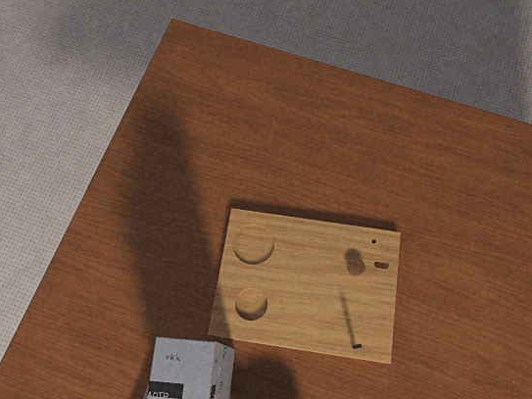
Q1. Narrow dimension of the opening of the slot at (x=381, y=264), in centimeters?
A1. 1

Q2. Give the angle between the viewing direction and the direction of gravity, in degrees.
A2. 21

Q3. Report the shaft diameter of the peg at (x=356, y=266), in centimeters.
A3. 2

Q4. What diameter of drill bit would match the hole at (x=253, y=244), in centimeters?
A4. 5

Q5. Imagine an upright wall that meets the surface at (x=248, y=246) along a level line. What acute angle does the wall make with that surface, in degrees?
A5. 90

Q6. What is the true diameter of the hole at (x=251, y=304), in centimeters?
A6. 4

